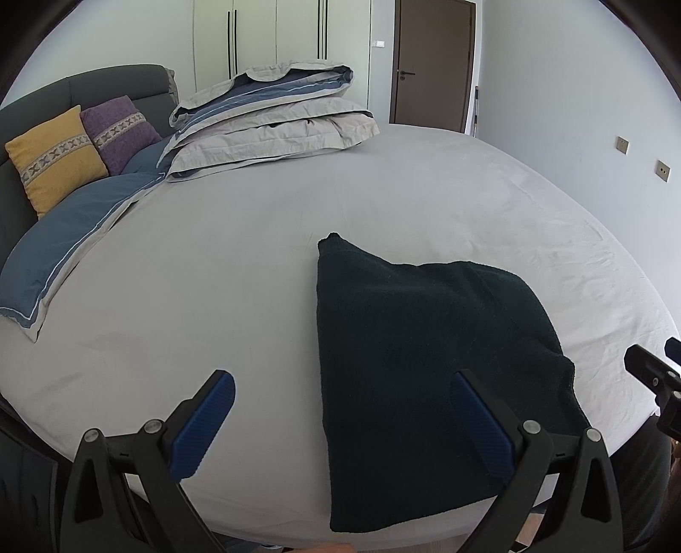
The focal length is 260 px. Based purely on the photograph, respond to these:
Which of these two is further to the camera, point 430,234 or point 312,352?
point 430,234

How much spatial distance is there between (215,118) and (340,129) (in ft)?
1.46

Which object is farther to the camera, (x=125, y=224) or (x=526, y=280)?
(x=125, y=224)

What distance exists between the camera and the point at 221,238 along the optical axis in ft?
1.41

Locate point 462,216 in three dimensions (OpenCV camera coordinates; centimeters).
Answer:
(26.3, -17.3, 49.6)

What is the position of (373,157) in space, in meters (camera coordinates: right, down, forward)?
(0.110, -0.441, 0.740)

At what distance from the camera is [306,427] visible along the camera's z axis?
0.22m

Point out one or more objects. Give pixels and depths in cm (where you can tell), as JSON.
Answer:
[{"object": "yellow cushion", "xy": [53, 158]}, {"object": "dark green folded garment", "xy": [426, 374]}, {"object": "blue pillow", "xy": [72, 238]}, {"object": "folded duvet", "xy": [273, 115], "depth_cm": 70.1}, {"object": "purple cushion", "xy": [119, 132]}, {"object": "bed sheet", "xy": [256, 264], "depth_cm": 37.9}]

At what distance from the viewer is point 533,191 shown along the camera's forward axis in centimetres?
62.0

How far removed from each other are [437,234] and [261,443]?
0.42 metres

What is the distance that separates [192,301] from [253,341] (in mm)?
120

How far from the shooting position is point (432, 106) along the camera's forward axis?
220.4cm

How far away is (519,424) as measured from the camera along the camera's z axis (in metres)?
0.07

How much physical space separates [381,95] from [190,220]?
8.836ft

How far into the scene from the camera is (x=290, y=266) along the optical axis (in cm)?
37.5

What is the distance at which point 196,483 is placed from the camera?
0.548 ft

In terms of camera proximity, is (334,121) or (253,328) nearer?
(253,328)

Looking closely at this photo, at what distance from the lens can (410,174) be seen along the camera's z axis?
645mm
